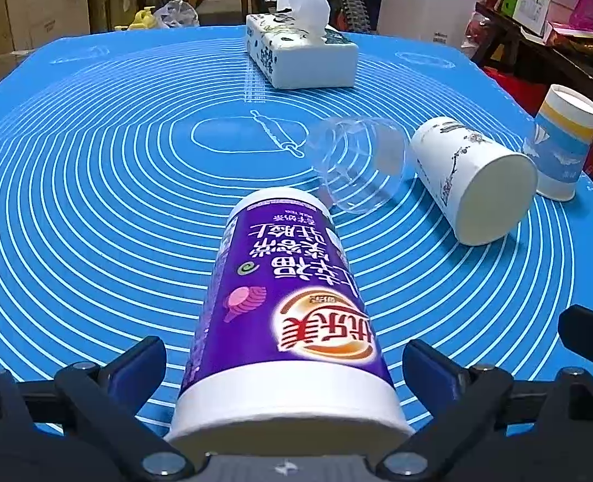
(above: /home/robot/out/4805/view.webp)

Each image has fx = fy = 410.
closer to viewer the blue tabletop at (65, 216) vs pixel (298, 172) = blue tabletop at (65, 216)
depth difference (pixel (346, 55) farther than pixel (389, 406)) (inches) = 11.6
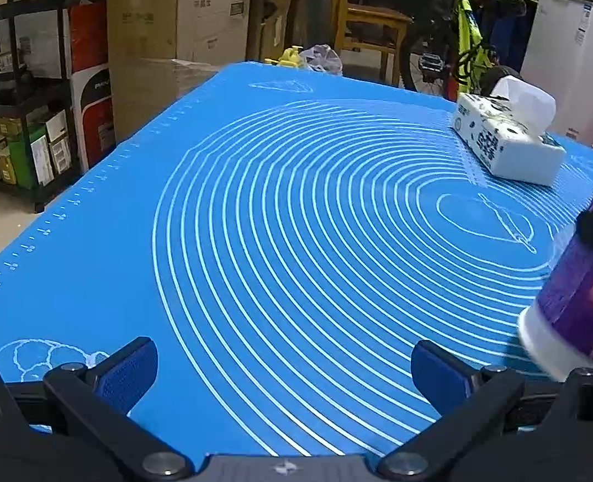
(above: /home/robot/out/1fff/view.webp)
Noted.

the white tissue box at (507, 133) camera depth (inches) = 14.9
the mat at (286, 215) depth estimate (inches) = 11.8
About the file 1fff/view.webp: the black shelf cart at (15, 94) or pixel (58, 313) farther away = black shelf cart at (15, 94)
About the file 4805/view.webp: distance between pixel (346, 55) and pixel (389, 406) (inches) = 14.8
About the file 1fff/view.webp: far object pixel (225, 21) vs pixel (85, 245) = pixel (225, 21)
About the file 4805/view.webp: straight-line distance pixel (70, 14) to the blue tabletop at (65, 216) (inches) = 42.1
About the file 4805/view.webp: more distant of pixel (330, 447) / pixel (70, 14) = pixel (70, 14)
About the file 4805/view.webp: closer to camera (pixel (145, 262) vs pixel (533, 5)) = pixel (145, 262)
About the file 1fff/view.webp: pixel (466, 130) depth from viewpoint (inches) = 17.7
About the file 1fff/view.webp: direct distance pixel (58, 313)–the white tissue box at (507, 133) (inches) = 16.6
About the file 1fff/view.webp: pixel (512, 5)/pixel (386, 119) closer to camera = pixel (386, 119)
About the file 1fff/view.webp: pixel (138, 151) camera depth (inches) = 13.8
